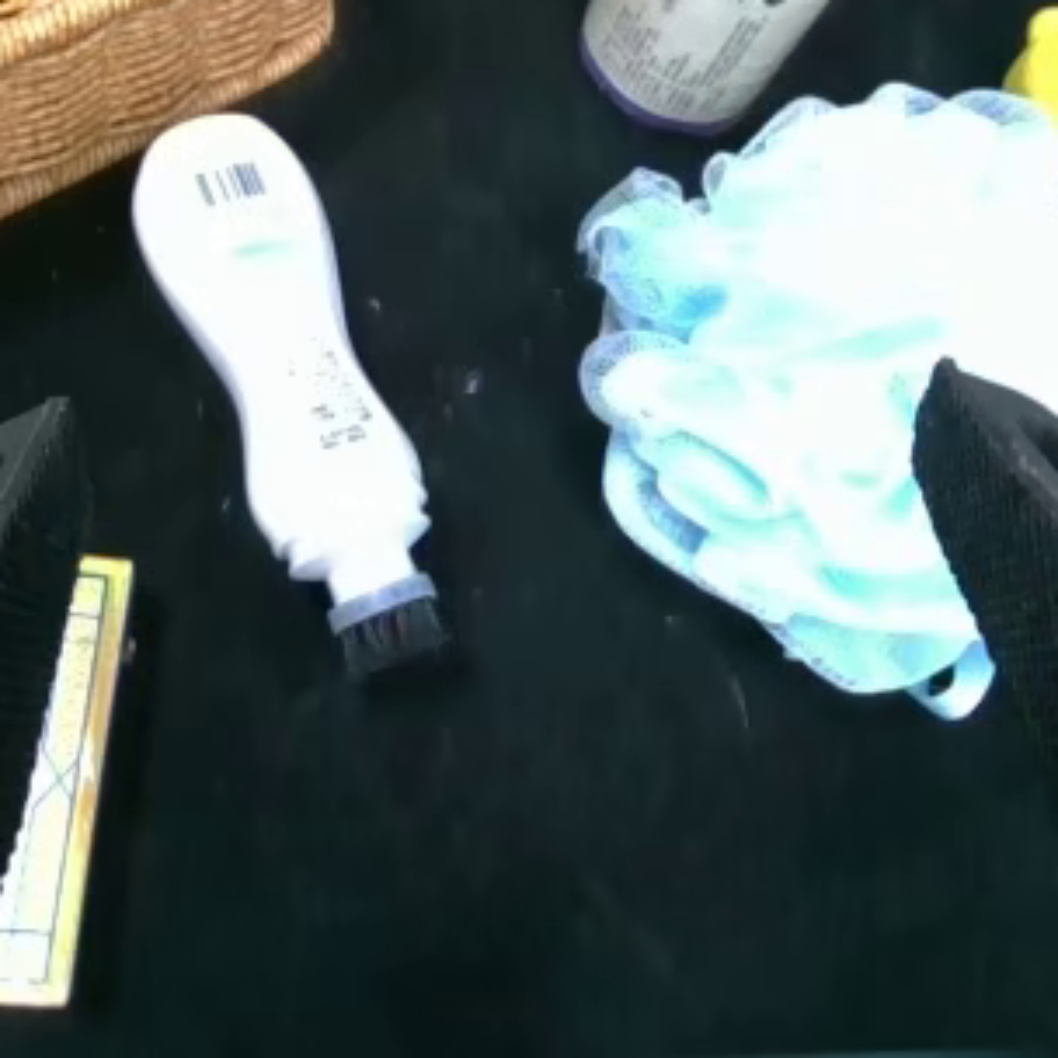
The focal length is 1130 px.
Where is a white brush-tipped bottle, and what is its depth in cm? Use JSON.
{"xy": [227, 207], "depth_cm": 28.4}
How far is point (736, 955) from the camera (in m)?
0.28
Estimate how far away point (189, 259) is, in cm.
28.1
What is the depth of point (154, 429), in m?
0.30
